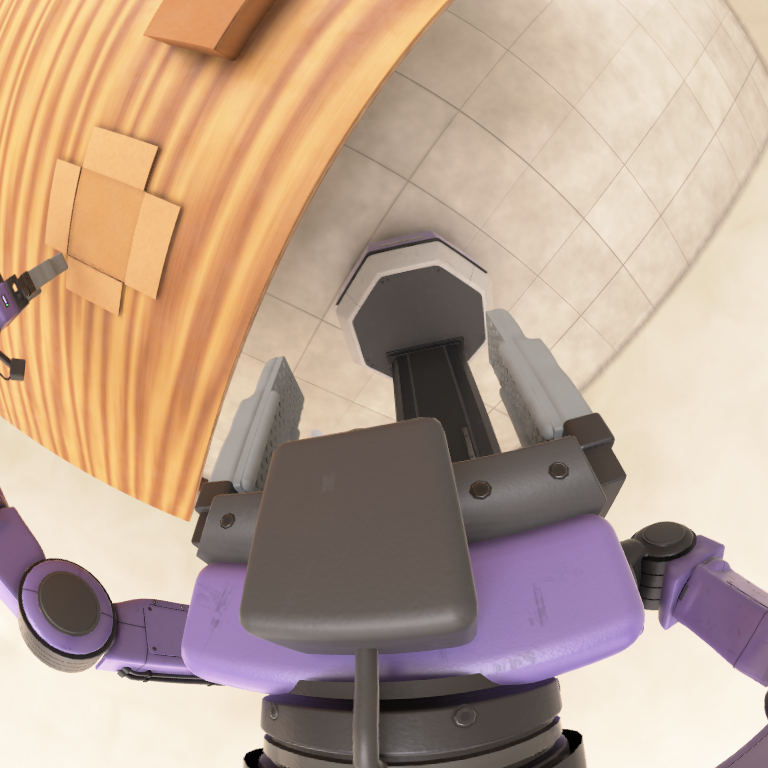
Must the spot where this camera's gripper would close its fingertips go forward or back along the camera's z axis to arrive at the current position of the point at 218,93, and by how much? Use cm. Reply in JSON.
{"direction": "forward", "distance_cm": 8.2}

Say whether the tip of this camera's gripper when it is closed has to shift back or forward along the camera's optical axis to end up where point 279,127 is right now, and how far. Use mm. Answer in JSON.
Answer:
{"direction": "forward", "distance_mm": 119}

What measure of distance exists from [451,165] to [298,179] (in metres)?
0.821

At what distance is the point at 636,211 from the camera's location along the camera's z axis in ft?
3.115

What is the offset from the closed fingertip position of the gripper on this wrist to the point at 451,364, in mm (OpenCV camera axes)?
(190, -43, 785)

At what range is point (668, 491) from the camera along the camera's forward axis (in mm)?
898

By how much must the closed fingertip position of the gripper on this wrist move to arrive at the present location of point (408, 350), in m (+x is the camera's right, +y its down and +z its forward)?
(0.074, -0.092, 0.884)

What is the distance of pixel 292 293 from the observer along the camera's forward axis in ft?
3.852

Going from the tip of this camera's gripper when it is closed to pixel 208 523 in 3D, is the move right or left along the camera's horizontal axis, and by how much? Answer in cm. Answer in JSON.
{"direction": "left", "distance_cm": 4.7}

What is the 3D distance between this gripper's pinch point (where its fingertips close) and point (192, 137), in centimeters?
36.7

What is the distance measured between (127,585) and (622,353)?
275.3 centimetres

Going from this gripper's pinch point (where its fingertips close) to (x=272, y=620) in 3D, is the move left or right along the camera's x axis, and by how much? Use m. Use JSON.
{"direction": "left", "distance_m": 0.016}

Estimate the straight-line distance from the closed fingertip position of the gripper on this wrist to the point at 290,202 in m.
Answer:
0.282

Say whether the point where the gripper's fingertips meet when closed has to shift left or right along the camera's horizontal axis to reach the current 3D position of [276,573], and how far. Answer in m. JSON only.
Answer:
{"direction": "left", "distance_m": 0.017}

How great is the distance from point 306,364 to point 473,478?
1349 millimetres

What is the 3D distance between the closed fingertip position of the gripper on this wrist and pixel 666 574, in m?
0.389

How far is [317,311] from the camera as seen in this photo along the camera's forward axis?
122.4 centimetres

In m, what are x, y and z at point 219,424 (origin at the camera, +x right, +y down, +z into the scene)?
(-0.843, 0.207, 1.573)

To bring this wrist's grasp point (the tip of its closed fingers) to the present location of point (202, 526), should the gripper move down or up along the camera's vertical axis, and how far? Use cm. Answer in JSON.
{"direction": "down", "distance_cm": 5.6}

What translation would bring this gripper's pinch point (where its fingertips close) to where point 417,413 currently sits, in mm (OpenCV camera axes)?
(80, 85, 661)
